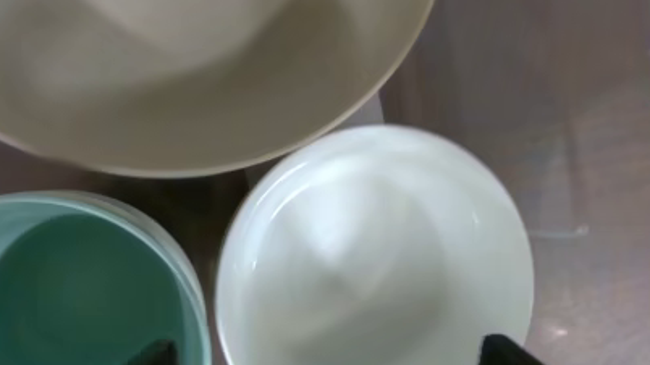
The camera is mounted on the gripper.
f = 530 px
Prompt: which is deeper the spot at pixel x=644, y=131 or the spot at pixel x=283, y=343
Response: The spot at pixel x=644, y=131 is the more distant one.

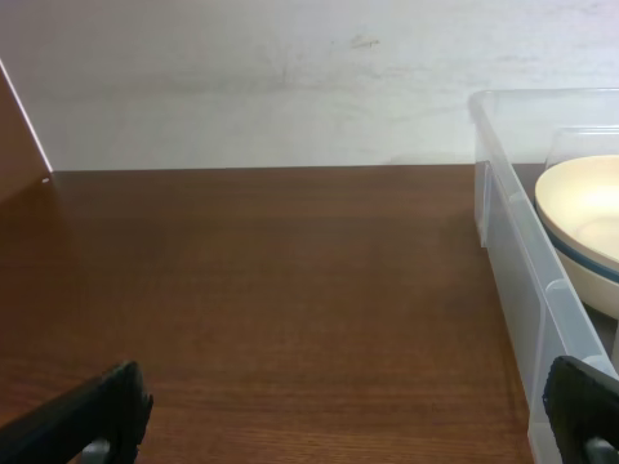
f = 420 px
Prompt: which is deeper the spot at pixel x=476, y=130 or the spot at pixel x=347, y=414
Response: The spot at pixel x=476, y=130 is the more distant one.

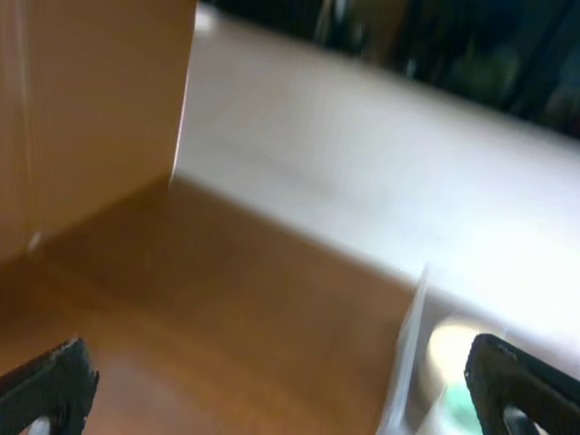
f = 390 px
Prompt: which is deeper the spot at pixel x=16, y=305 or the spot at pixel x=456, y=110
Response: The spot at pixel x=456, y=110 is the more distant one.

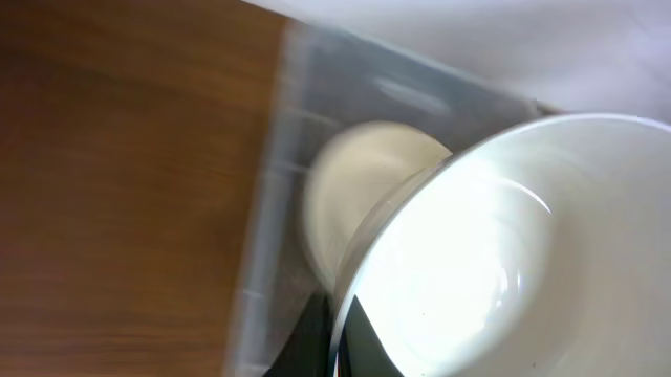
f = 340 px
Prompt: which is deeper the spot at pixel x=189, y=123 or the spot at pixel x=594, y=84
Response: The spot at pixel x=594, y=84 is the more distant one.

